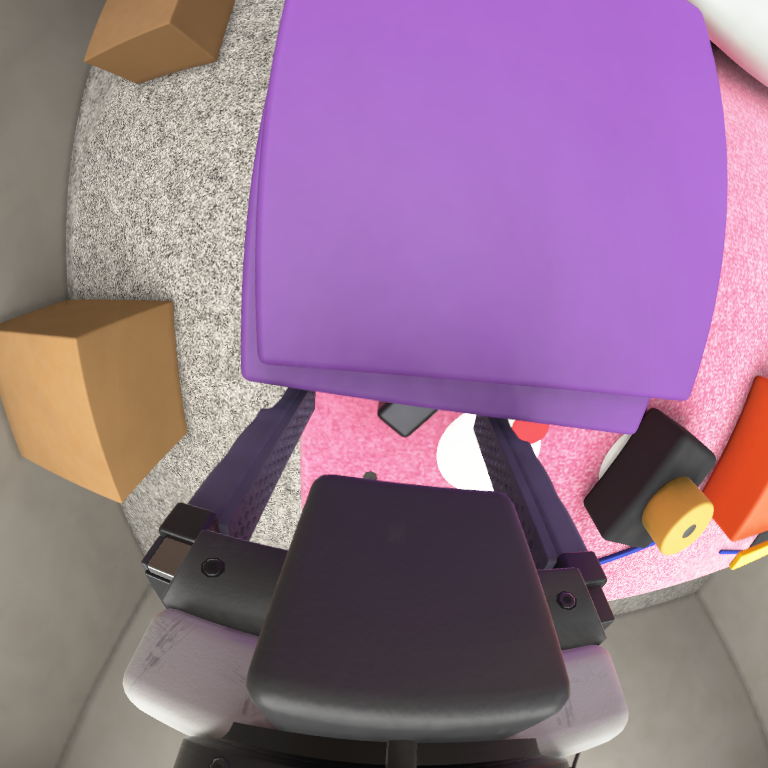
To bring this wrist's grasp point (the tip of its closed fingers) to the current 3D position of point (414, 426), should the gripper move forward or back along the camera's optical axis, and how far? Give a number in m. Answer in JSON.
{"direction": "forward", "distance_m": 0.062}

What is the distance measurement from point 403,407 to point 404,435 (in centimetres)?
2.2

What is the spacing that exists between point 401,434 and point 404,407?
0.84 inches

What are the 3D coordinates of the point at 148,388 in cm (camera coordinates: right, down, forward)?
(-74.9, 1.4, 90.7)

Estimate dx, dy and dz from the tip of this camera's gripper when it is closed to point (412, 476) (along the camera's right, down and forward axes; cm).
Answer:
(1.8, 6.9, 11.5)

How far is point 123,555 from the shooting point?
1.398 m

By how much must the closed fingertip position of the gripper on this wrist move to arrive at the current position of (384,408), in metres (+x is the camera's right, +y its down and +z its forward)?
(-0.006, 0.006, 0.059)

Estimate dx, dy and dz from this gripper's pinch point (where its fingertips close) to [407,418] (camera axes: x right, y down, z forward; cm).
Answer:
(1.0, 1.3, 6.0)

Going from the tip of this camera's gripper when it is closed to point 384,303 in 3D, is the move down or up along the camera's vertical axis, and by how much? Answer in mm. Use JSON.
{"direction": "up", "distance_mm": 34}

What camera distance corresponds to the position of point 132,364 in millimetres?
814

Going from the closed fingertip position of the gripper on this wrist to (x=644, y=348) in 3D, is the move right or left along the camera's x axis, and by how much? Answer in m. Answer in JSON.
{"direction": "right", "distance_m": 0.090}

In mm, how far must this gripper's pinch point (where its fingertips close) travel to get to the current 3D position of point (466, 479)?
149

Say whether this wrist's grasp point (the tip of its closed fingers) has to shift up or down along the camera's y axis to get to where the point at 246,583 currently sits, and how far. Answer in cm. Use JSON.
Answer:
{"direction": "down", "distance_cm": 2.5}

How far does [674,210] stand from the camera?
7.9 centimetres

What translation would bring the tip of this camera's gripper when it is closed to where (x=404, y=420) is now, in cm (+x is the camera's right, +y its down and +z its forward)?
(0.8, 1.4, 6.0)

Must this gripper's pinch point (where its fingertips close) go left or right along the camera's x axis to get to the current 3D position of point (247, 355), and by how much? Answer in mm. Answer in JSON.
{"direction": "left", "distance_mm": 58}

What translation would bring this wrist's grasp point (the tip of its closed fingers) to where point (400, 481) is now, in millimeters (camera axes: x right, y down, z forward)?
(8, 74, 118)

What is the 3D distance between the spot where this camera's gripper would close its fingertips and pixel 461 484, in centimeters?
15.2

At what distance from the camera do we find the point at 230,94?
71.1cm

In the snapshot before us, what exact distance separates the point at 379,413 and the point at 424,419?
0.101 feet
